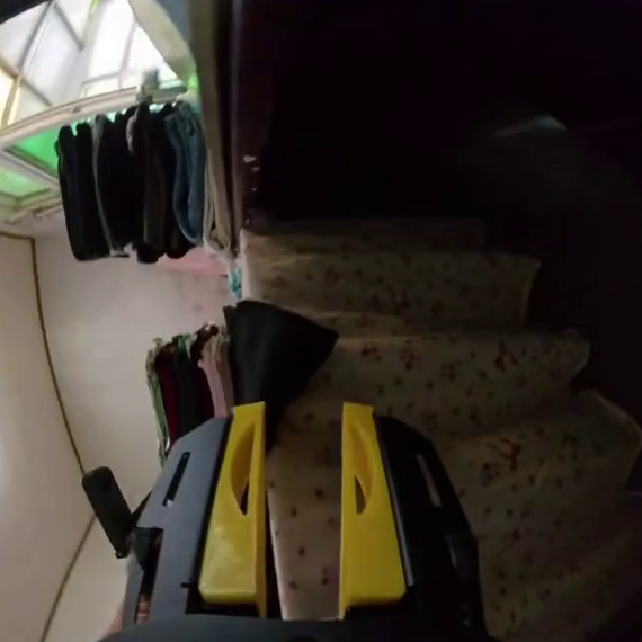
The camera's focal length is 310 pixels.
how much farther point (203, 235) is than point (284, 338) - 46.8 centimeters
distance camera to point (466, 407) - 35.3 centimeters
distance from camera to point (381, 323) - 40.1 centimeters
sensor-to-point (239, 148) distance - 34.0 centimeters
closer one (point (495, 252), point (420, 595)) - point (420, 595)
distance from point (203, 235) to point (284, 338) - 58.9 centimeters
